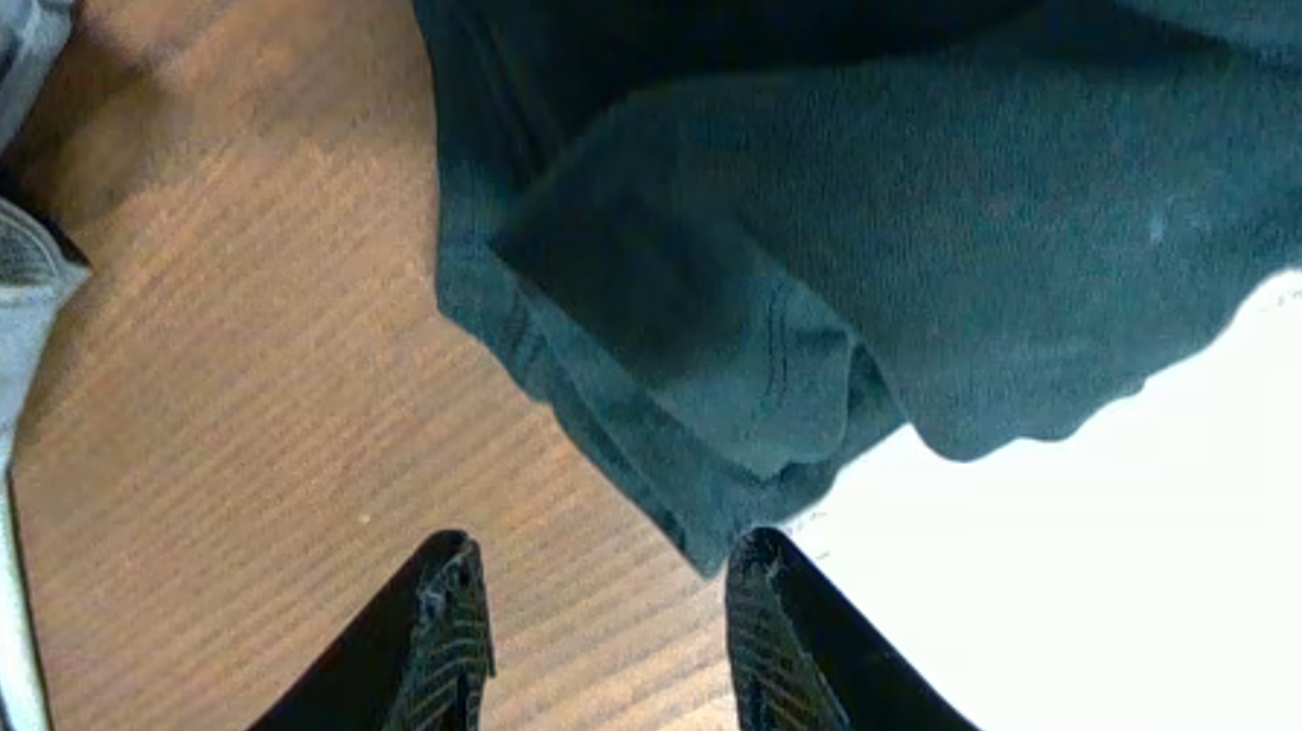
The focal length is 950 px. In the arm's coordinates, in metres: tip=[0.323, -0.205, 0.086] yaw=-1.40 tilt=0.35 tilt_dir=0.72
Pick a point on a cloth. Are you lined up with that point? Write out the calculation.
Cloth: at (1055, 10)
Spot straight below the gripper: (693, 342)
Gap right in the image ≈ 0.058 m
Gap up in the image ≈ 0.062 m
Image right, in the arm's axes = (cos(yaw), sin(yaw)) = (cos(-1.40), sin(-1.40)) = (0.170, -0.985)
Image up, in the arm's axes = (-sin(yaw), cos(yaw)) = (0.985, 0.170)
Move = gap right · image right + gap up · image up = 0.058 · (0.170, -0.985) + 0.062 · (0.985, 0.170) = (0.071, -0.047) m
Goal = tip + move = (0.323, -0.205) + (0.071, -0.047) = (0.394, -0.252) m
Length of the move = √(0.071² + (-0.047)²) = 0.085 m
Lined up (within 0.02 m)? 0.085 ≥ 0.02, so no
